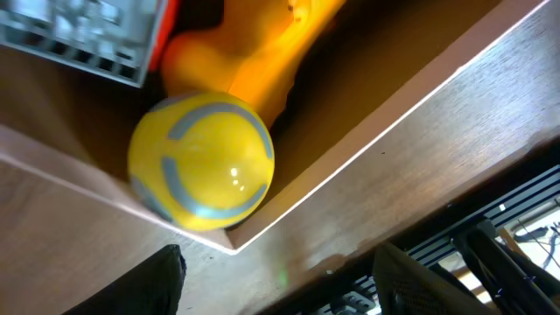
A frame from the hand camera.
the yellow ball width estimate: 5.5 cm
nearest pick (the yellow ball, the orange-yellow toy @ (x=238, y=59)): the yellow ball
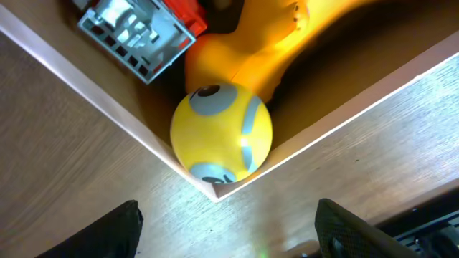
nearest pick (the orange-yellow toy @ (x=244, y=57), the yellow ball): the yellow ball
